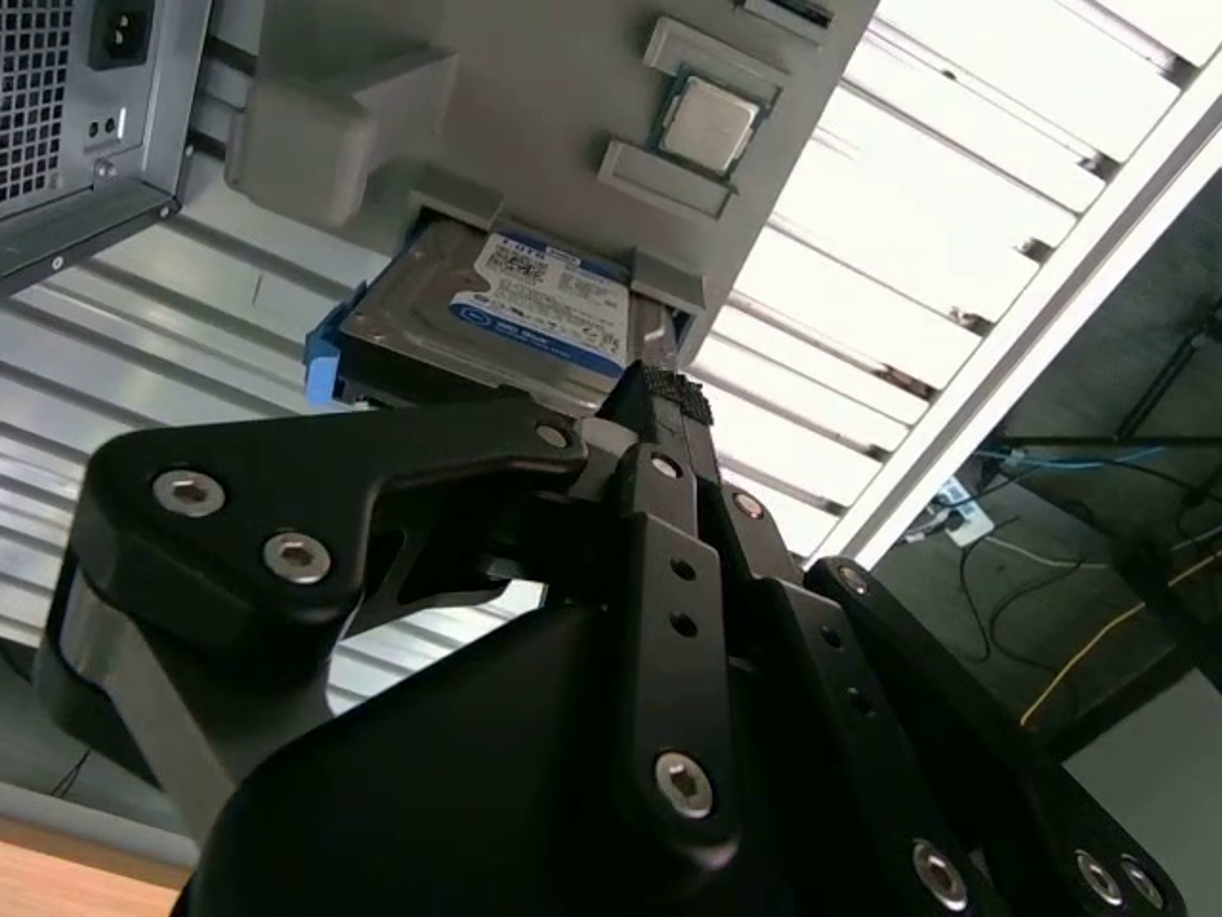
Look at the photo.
Q1. Sliding a ruler held flat across the picture from its bottom edge upward, which of the processor chip near <707, 125> or the disk near <516, 306> does the ruler reach first? Answer in JSON.
A1. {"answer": "the disk"}

Q2. If objects are stored in an array ordered by image column, with index 0 at the left, which gets index 0: the disk near <516, 306> or the processor chip near <707, 125>? Answer in JSON.
A2. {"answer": "the disk"}

Q3. If this image were projected onto a thin screen and watched from in front of the screen, would the processor chip near <707, 125> appear to the right or left of the disk near <516, 306>? Answer in JSON.
A3. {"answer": "right"}

Q4. In a Cartesian frame with y pointing up over the image, would subtracting the y of the disk near <516, 306> from the y of the processor chip near <707, 125> give a negative or positive number? Answer in JSON.
A4. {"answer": "positive"}

